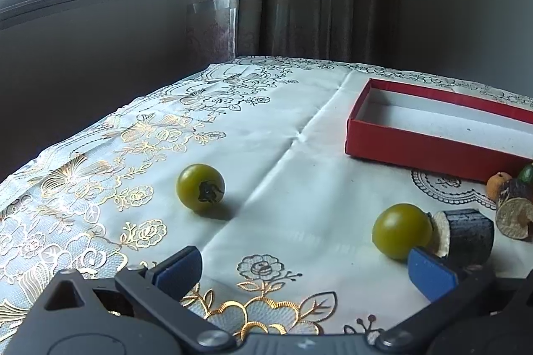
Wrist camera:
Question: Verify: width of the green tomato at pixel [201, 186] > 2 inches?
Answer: no

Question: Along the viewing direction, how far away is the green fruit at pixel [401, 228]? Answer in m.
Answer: 0.164 metres

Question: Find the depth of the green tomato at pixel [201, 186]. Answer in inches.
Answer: 7.7 inches

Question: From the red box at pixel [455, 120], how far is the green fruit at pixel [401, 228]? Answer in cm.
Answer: 28.1 centimetres

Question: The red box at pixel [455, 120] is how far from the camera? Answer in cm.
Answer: 38.1 centimetres

